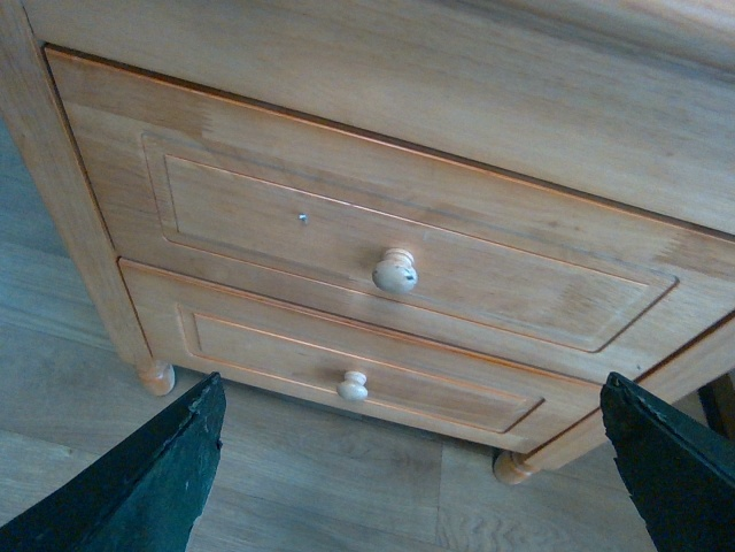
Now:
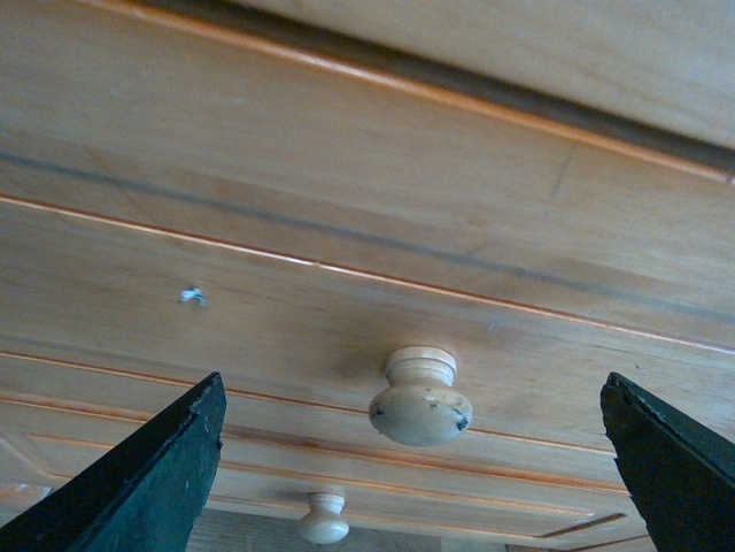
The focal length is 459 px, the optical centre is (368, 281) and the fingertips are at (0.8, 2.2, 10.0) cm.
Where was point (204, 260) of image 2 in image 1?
[309, 202]
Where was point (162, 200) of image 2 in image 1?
[298, 177]
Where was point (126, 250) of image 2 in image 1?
[280, 197]
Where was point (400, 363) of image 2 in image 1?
[387, 255]
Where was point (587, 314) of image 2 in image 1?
[463, 231]
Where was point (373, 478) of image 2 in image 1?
[383, 355]
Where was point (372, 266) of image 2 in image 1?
[373, 206]
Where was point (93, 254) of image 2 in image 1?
[267, 199]
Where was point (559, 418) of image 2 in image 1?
[472, 299]
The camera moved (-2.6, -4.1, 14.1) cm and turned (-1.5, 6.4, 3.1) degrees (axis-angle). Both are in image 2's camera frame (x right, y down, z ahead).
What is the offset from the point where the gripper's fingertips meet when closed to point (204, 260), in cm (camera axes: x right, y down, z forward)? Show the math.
Same point in image 1: (309, 202)
Lens distortion: small
Corrected for the turn = (309, 202) rotated by (1.5, -6.4, -3.1) degrees = (251, 193)
Disparity in y = 193 - 260 = -67 px
Pixels from centre = 193 - 281 = -88 px
Depth = (focal length × move down - pixels from centre × move ahead) / disparity = (459 × (-4.1) - (-88) × 14.1) / (-67) = (-1881.9 - (-1240.8)) / (-67) = -641.1 / (-67) = 9.6 cm
Right of the camera = (x - centre x) × depth / focal length = (204 - 368) × 9.6 / 459 = -3.4 cm
Down from the camera = (y - centre y) × depth / focal length = (260 - 281) × 9.6 / 459 = -0.4 cm
From the fingertips = (right, down, depth) - fingertips = (-3.4, -0.4, 9.6) - (0.8, 2.2, 10.0) = (-4.2, -2.6, -0.4) cm
If I closed now, would that point be between the fingertips? no
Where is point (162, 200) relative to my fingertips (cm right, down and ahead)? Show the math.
Same point in image 1: (298, 177)
Lens distortion: small
Corrected for the turn = (298, 177) rotated by (1.5, -6.4, -3.1) degrees = (238, 167)
Disparity in x = 238 - 162 = 76 px
Pixels from centre = 238 - 368 = -130 px
Depth = (focal length × move right - pixels from centre × move ahead) / disparity = (459 × (-2.6) - (-130) × 14.1) / 76 = (-1193.4 - (-1833)) / 76 = 639.6 / 76 = 8.4 cm
Right of the camera = (x - centre x) × depth / focal length = (162 - 368) × 8.4 / 459 = -3.8 cm
Down from the camera = (y - centre y) × depth / focal length = (200 - 281) × 8.4 / 459 = -1.5 cm
From the fingertips = (right, down, depth) - fingertips = (-3.8, -1.5, 8.4) - (0.8, 2.2, 10.0) = (-4.6, -3.7, -1.6) cm
If I closed now, would that point be between the fingertips? no
